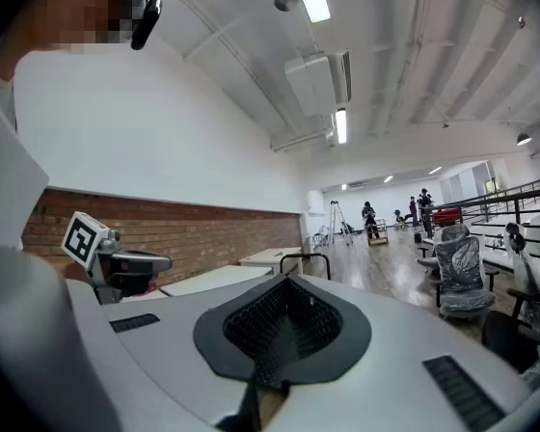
Camera distance of the point at (373, 175)? Report lengths in feet.
11.0 feet.
Camera distance of the point at (365, 98)? Report lengths in feet.
6.7 feet.
Camera distance of the point at (406, 166)? Report lengths in feet.
9.4 feet.
Camera distance of the point at (342, 157)? Report lengths in feet.
12.3 feet.
Camera distance of the point at (295, 241)? Report lengths in feet.
12.6 feet.
